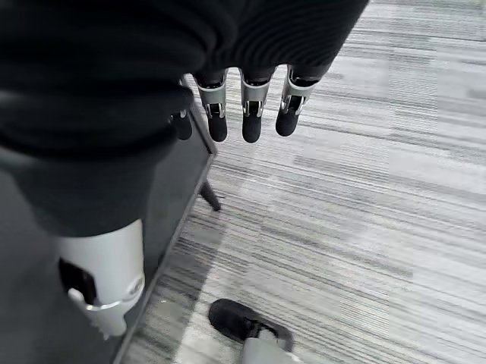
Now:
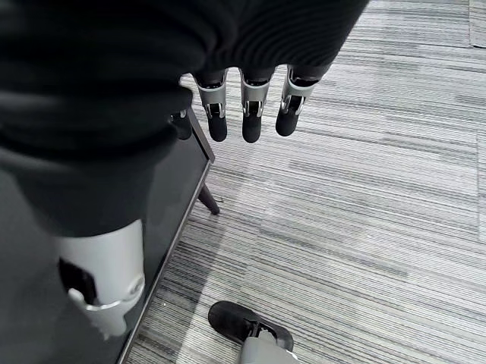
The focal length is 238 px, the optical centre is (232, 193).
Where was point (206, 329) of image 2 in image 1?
[205, 327]
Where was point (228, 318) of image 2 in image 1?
[228, 316]
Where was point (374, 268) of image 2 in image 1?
[379, 268]
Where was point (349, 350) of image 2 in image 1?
[351, 351]
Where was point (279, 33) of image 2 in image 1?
on the gripper
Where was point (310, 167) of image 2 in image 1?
[314, 163]
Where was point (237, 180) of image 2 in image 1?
[239, 176]
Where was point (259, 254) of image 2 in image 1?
[260, 251]
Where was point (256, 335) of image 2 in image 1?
[256, 335]
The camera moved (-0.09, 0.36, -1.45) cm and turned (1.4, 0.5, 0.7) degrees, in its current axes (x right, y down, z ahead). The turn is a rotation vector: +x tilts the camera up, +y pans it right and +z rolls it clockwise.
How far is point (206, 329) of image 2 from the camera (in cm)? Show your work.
Match in image 1: (205, 327)
Lens distortion: small
With the camera's turn undone = (205, 327) rotated by (-1.4, -0.5, -0.7) degrees = (204, 335)
Parallax in y = 335 - 329 = 6 px, too small to triangulate
Depth ~ 54.1 cm
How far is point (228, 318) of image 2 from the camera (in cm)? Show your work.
Match in image 1: (228, 316)
Lens distortion: small
With the camera's turn undone = (228, 316) rotated by (-1.4, -0.5, -0.7) degrees = (227, 324)
Parallax in y = 324 - 318 = 6 px, too small to triangulate
Depth ~ 49.6 cm
